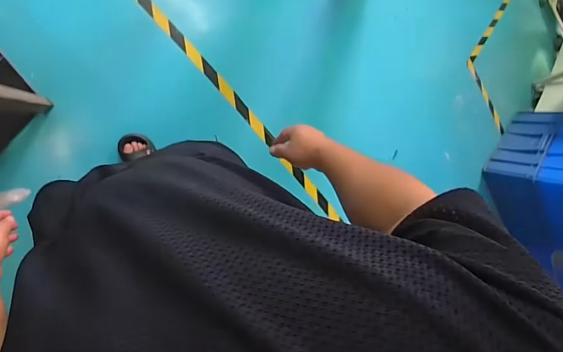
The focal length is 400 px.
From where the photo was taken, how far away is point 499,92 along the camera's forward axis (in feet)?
6.15

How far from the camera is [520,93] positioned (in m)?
1.98

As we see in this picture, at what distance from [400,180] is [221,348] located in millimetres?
299

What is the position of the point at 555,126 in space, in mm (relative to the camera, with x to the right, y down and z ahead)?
(1413, -181, 1690)

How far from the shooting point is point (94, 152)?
3.921ft

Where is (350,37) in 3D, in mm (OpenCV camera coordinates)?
(281, -523, 1484)

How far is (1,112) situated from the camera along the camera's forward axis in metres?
0.91

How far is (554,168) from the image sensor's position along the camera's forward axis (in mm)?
1548

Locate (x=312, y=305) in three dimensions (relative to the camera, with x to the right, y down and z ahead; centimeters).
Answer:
(1.9, 7.1, 21.4)

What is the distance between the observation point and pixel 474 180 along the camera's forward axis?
186.2 centimetres

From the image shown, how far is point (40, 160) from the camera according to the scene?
1141 mm

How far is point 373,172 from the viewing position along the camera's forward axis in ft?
1.55

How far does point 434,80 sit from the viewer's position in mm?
1699
